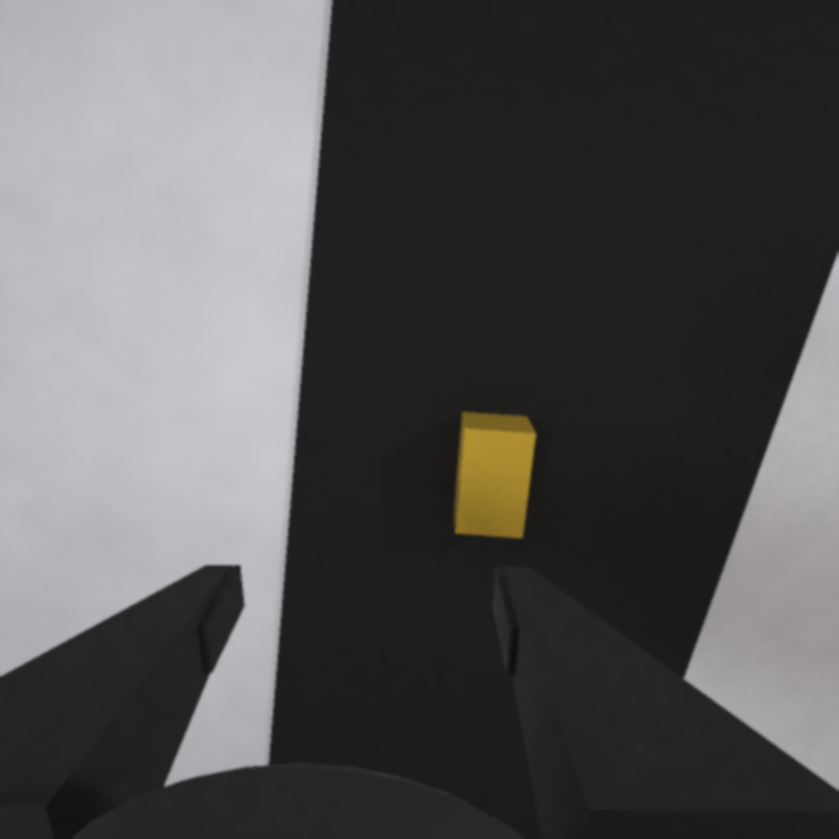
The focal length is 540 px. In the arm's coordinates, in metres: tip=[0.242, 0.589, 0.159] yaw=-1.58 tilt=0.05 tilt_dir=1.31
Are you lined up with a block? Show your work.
Block: pixel (493, 474)
Where the gripper would land: (407, 418)
Gap right in the picture ≈ 0.036 m
Gap up in the picture ≈ -0.016 m
Picture right, in the arm's axes = (cos(yaw), sin(yaw)) = (cos(-1.58), sin(-1.58)) = (-0.009, -1.000)
Picture up, in the arm's axes = (-sin(yaw), cos(yaw)) = (1.000, -0.009)
Move = gap right × picture right + gap up × picture up = 0.036 × (-0.009, -1.000) + (-0.016) × (1.000, -0.009) = (-0.016, -0.036) m
Target = tip + move = (0.242, 0.589) + (-0.016, -0.036) = (0.226, 0.553) m
Distance to move = √((-0.016)² + (-0.036)²) = 0.039 m
Lined up (within 0.02 m)? 0.039 ≥ 0.02, so no
